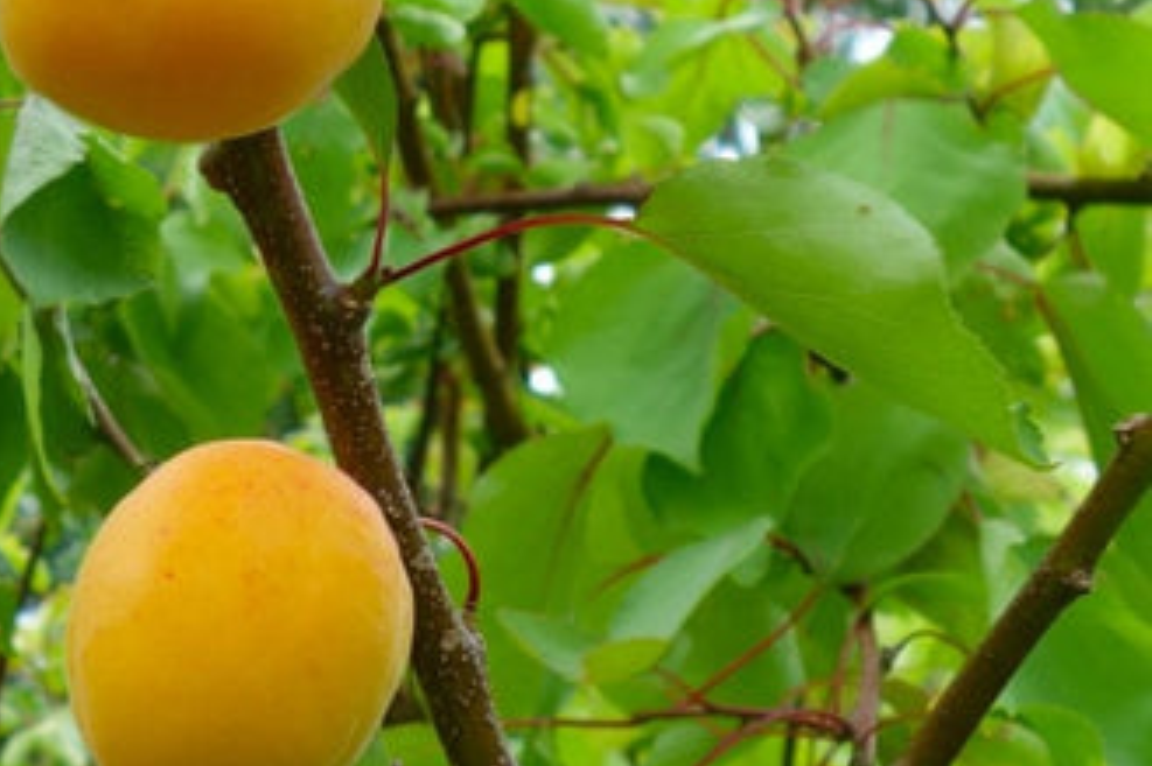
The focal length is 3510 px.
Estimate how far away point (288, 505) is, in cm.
44.2
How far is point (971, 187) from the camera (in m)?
0.722
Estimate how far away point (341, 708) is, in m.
0.438
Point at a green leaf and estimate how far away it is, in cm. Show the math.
Position in the image: (838, 281)
Edge pixels: (684, 173), (1020, 435)
Size in pixels = √((1020 − 684)² + (435 − 173)²) = 426 px
Physical size ≈ 5.9 cm
Distance from the camera = focal length × physical size / size in pixels = 3510 × 5.9 / 426 = 48.6 cm
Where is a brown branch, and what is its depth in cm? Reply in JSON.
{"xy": [460, 711], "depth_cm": 47.9}
